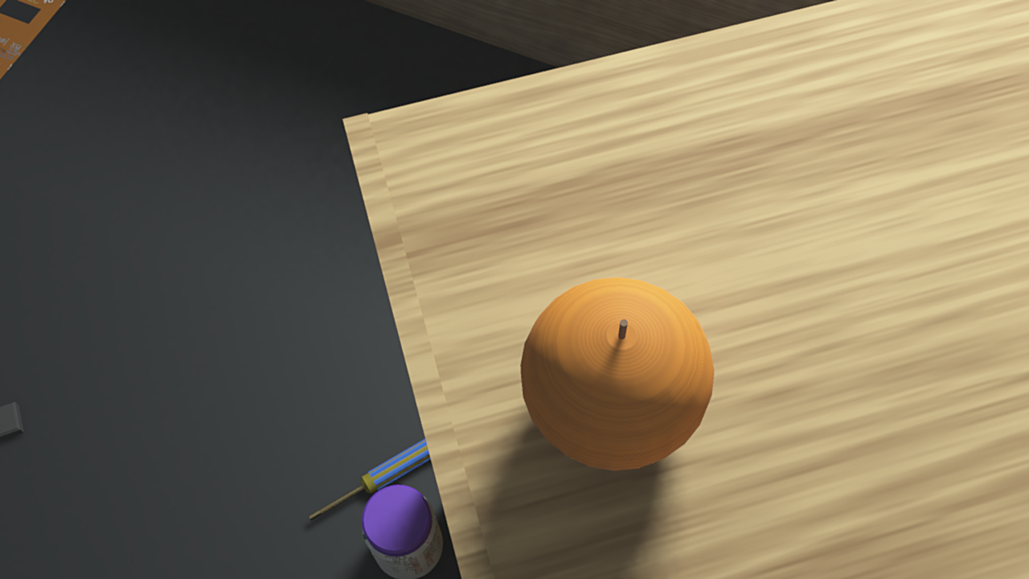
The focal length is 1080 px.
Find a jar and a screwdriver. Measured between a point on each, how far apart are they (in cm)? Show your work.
Jar: at (402, 531), depth ≈ 87.4 cm
Screwdriver: at (385, 474), depth ≈ 97.6 cm
Difference across the image ≈ 3.9 cm
Depth difference = 97.6 − 87.4 = 10.2 cm
Distance = √(difference across the image² + depth difference²) = √(3.9² + 10.2²) = 10.9 cm
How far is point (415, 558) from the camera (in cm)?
88.8
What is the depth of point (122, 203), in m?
1.137
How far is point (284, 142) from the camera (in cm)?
116.7
